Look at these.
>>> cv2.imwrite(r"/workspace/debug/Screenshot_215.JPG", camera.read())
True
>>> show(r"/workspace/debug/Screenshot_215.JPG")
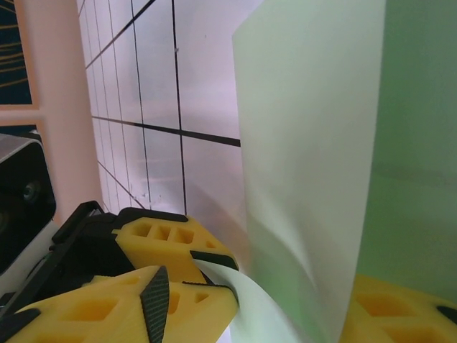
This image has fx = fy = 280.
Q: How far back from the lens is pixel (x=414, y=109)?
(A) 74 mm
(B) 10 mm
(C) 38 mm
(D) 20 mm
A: (A)
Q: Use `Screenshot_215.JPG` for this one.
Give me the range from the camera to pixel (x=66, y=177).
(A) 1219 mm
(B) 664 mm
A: (B)
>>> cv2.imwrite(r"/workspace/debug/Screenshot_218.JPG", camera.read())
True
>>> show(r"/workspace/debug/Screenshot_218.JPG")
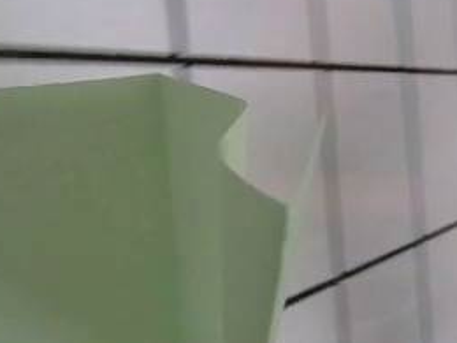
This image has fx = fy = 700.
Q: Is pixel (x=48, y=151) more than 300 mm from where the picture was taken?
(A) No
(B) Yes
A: (A)
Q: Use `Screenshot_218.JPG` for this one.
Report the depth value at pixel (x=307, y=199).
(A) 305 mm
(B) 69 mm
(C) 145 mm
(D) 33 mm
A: (A)
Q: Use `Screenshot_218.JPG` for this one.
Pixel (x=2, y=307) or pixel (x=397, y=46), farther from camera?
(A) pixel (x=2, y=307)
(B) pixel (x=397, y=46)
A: (B)
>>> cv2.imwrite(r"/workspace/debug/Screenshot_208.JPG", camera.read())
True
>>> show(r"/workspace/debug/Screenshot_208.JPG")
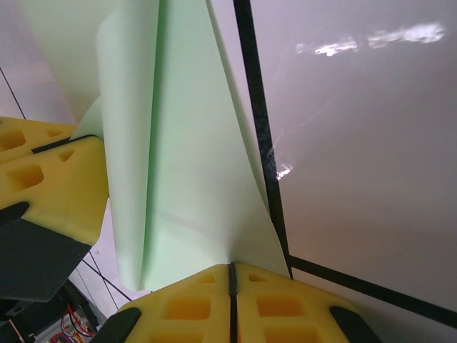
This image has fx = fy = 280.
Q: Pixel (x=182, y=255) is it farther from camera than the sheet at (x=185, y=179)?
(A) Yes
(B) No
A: (A)
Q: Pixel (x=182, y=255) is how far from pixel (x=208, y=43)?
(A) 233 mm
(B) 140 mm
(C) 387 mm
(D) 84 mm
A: (D)
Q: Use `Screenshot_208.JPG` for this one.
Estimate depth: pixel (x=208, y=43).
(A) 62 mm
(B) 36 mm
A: (A)
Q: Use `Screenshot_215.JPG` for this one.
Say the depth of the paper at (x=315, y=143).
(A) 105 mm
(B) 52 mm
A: (A)
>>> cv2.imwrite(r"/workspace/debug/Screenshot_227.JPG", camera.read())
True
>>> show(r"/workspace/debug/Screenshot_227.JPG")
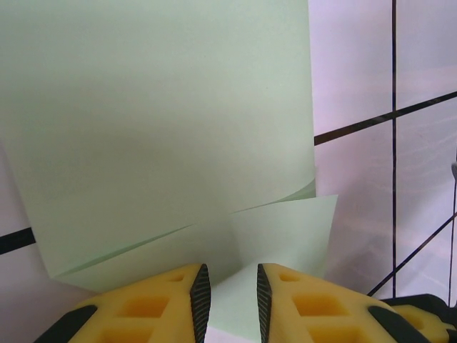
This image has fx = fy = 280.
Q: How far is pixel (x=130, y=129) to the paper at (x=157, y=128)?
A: 8 mm
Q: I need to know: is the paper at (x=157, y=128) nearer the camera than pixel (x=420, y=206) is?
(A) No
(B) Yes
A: (B)
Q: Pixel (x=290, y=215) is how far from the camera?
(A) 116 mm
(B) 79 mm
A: (A)
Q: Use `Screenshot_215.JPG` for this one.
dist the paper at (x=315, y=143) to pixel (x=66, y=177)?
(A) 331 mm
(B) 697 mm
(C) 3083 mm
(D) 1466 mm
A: (B)
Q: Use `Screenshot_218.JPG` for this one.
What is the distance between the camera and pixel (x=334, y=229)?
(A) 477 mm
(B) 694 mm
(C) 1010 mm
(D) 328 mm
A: (D)
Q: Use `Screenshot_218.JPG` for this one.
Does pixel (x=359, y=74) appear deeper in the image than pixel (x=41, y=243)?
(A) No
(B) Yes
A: (B)
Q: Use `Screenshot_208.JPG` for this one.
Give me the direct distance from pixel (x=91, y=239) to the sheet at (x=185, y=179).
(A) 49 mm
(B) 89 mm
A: (A)
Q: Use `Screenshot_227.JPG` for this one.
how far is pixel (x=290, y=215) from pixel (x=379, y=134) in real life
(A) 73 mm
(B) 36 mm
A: (A)
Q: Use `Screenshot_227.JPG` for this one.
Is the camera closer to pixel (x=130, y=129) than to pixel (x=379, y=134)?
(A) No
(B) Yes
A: (B)
